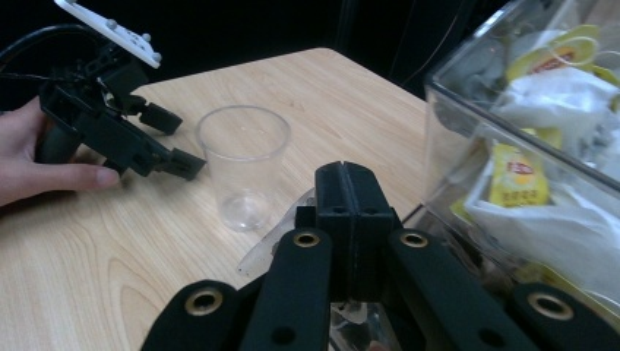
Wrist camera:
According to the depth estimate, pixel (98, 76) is 0.241m from the camera.
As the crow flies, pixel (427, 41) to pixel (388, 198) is 1.321m.
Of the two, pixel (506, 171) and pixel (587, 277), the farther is pixel (506, 171).
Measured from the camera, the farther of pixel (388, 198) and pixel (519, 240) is pixel (388, 198).
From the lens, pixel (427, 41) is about 1.416m away.
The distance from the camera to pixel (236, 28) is 1.391m.
